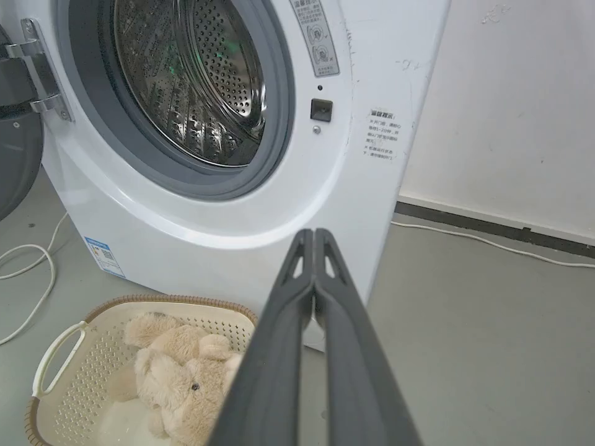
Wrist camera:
Operator: Which one is closer to the lens, the spot at x=453, y=130 or the plush laundry at pixel x=183, y=378, in this image?
Robot: The plush laundry at pixel x=183, y=378
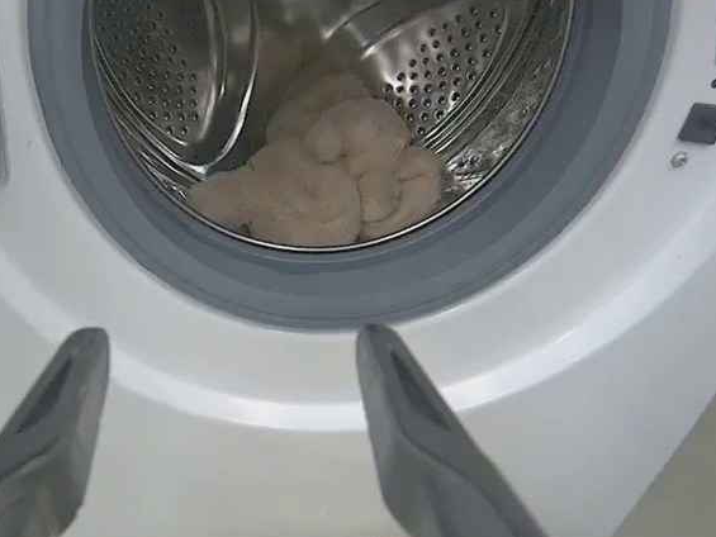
Operator: Which one is closer to the lens, the plush at pixel x=323, y=185 or the spot at x=293, y=399, in this image?
Robot: The spot at x=293, y=399
